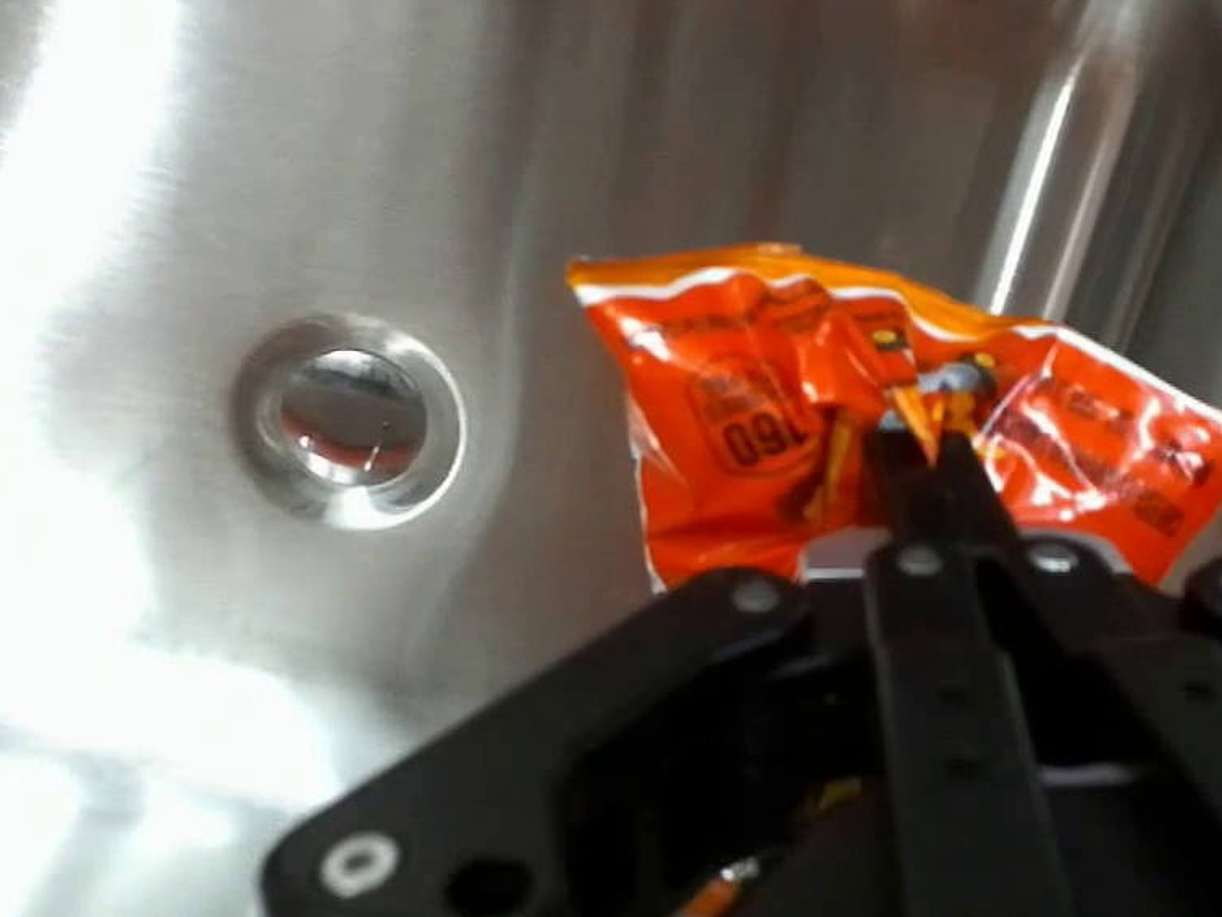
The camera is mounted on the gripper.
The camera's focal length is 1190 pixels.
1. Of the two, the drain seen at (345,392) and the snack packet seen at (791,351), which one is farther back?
The drain.
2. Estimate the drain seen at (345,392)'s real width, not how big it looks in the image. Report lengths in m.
Roughly 0.067 meters.
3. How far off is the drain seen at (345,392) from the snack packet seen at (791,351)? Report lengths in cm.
Roughly 21.3 centimeters.
